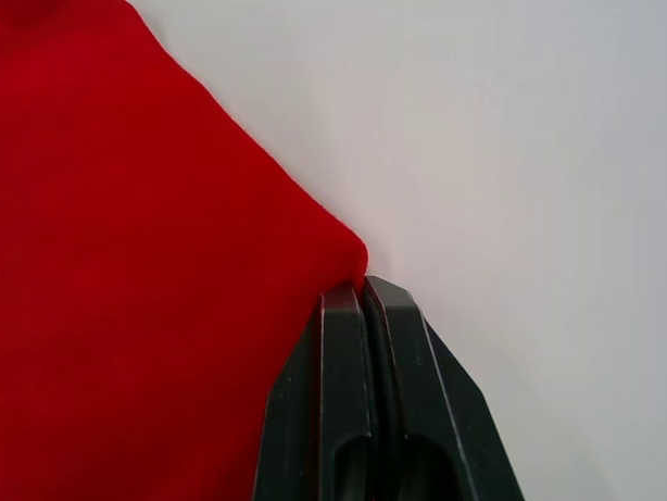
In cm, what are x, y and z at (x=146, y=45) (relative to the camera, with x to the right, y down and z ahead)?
(-6.1, -6.7, 13.8)

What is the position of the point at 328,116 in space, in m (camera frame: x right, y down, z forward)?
(-0.001, -0.038, 0.123)

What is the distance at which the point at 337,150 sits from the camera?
11.7 cm

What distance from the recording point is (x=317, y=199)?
0.111 m

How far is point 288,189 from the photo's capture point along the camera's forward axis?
0.114 meters

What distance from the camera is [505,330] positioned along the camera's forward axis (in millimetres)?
97

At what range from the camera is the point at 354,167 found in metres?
0.114

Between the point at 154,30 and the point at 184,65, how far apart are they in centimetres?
2.3

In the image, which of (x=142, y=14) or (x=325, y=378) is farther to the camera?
(x=142, y=14)

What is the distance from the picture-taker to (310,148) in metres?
0.118

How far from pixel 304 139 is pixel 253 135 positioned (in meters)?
0.015

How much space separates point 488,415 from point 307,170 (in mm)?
77

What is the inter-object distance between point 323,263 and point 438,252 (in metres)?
0.028

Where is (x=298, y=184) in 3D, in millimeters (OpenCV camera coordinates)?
(-9, -18, 114)

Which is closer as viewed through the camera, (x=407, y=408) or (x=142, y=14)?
(x=407, y=408)

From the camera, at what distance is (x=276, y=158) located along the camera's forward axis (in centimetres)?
11.8

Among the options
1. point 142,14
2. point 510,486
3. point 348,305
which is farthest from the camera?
point 142,14

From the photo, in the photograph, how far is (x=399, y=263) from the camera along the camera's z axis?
104 mm

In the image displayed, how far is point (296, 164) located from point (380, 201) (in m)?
0.026

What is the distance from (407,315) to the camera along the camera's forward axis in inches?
2.82

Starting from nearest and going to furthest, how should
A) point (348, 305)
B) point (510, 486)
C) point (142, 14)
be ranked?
point (510, 486) → point (348, 305) → point (142, 14)

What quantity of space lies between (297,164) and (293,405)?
0.234 ft
